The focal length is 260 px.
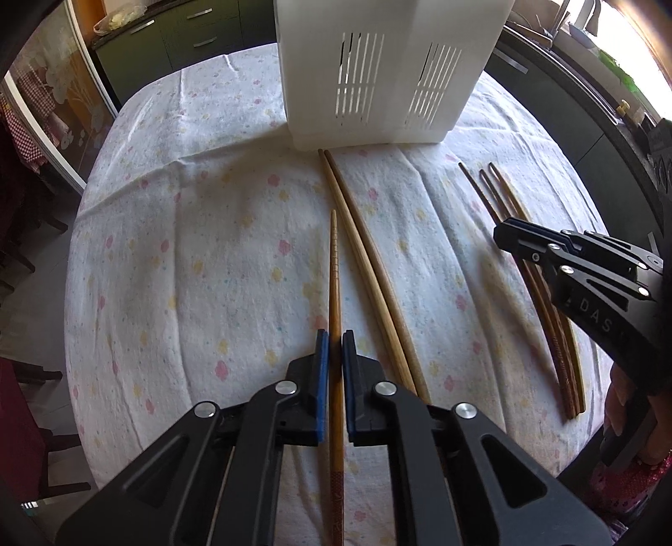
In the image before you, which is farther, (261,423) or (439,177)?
(439,177)

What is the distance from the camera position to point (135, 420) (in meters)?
0.107

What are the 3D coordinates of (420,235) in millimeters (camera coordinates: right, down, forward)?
(56, -25, 158)

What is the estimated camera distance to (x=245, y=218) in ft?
0.509

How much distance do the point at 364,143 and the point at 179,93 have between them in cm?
24.7

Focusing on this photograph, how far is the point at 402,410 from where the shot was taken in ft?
0.225

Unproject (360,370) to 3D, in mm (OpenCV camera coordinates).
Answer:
(10, 35, 91)

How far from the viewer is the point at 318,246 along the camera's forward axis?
151 millimetres

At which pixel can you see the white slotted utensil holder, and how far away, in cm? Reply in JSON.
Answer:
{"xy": [378, 75], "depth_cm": 12.0}

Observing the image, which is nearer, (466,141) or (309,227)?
(309,227)

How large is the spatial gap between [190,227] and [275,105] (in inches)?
5.50

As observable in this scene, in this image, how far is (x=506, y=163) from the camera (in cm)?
19.6

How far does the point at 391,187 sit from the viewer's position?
0.168 m

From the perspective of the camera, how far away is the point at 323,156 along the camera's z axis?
173 millimetres

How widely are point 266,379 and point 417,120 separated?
0.658 ft

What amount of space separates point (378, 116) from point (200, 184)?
137 mm

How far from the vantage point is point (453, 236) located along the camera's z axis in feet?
0.524

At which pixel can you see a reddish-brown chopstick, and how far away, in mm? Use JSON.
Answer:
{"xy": [334, 269], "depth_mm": 140}

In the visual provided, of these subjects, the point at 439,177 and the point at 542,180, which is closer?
the point at 439,177
